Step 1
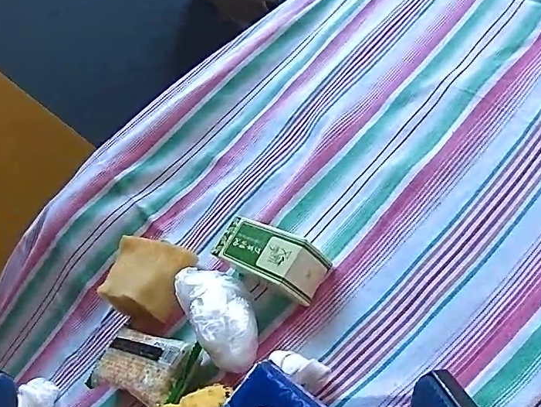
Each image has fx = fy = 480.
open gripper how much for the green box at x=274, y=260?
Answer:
About 3.2 centimetres across.
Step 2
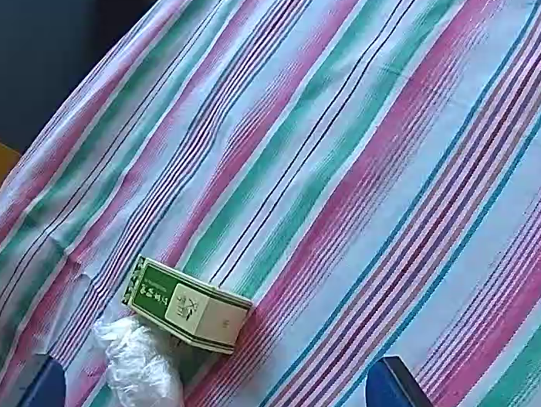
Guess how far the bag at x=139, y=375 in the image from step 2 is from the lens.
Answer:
23.9 centimetres from the camera.
